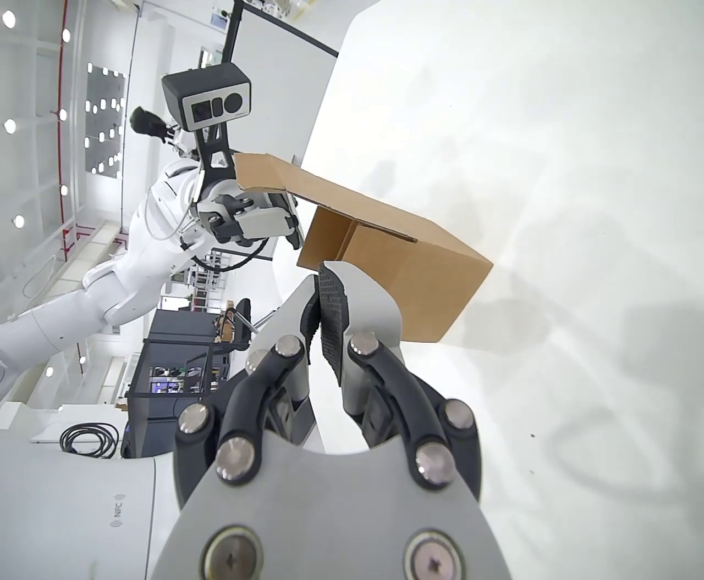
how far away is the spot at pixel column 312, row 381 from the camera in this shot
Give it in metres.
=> Depth: 0.416 m.
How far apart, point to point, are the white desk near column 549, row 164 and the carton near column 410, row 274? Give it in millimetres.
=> Approximately 120 mm.
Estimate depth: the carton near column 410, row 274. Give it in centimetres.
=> It's roughly 17.1 cm from the lens.
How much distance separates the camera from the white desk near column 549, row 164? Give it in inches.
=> Around 6.6 in.
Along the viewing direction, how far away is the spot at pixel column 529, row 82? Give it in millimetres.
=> 186 mm.
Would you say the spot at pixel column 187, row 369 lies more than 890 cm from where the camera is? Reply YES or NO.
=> NO
